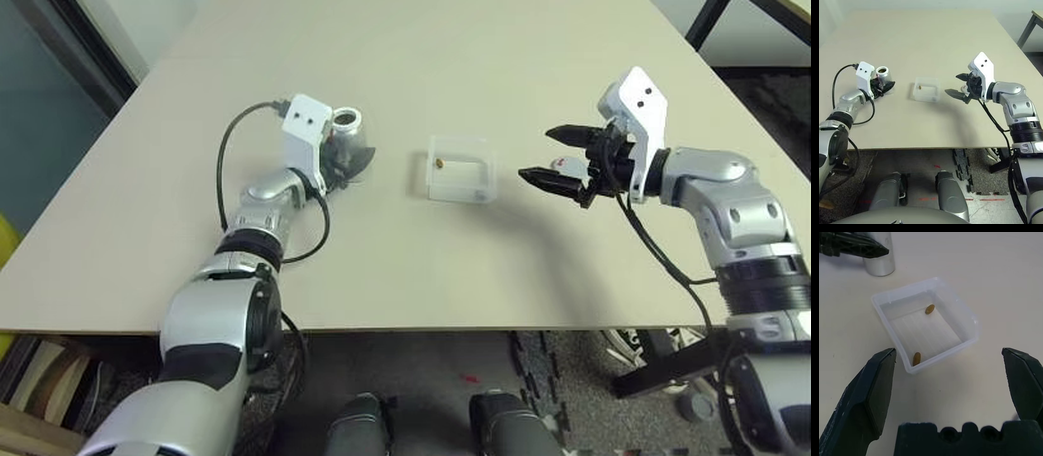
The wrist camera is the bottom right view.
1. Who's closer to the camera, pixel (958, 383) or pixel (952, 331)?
pixel (958, 383)
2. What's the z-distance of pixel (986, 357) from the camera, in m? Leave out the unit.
0.246
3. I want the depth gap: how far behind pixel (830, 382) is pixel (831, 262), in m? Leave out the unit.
0.136
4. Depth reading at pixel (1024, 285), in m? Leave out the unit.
0.343
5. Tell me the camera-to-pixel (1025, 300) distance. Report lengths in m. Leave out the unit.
0.318
